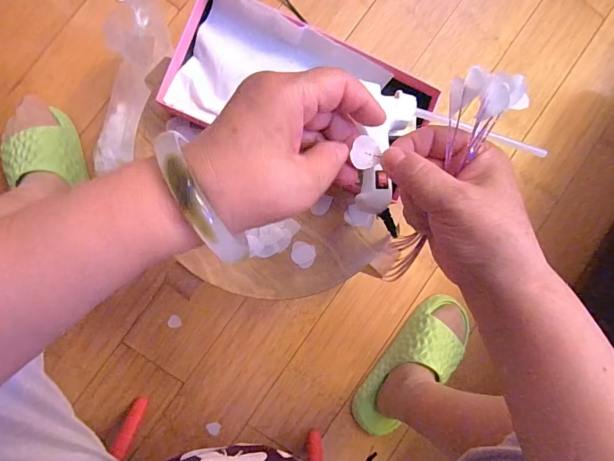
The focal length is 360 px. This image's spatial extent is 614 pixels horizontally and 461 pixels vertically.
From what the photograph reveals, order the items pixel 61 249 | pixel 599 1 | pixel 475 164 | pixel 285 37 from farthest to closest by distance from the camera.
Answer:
pixel 599 1, pixel 285 37, pixel 475 164, pixel 61 249

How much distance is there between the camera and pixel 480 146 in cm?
22.3

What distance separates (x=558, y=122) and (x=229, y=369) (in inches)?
30.38

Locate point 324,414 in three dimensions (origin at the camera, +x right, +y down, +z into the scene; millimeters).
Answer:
(30, 325, 642)

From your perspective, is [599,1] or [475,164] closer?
[475,164]

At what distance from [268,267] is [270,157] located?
0.178m

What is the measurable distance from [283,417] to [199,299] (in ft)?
0.833

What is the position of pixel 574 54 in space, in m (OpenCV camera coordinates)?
(0.516, -0.339, 0.702)

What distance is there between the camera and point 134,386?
1.946 ft

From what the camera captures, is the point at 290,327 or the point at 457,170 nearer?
the point at 457,170

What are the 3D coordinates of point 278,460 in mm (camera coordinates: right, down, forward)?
(-24, 193, 306)

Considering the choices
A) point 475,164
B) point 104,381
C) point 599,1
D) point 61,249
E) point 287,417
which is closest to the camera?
point 61,249

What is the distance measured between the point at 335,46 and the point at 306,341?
0.483m

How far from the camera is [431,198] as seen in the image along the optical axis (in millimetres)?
211

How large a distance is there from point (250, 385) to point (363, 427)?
21.3cm

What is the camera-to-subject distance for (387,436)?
2.115 ft

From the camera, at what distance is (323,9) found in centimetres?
65.3

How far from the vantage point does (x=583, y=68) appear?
704 mm

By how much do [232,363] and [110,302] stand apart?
22.3 centimetres

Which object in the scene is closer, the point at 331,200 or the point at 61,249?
the point at 61,249

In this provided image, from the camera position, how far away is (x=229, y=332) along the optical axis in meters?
0.627

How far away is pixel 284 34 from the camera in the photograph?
0.319 m

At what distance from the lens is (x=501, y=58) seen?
690 millimetres
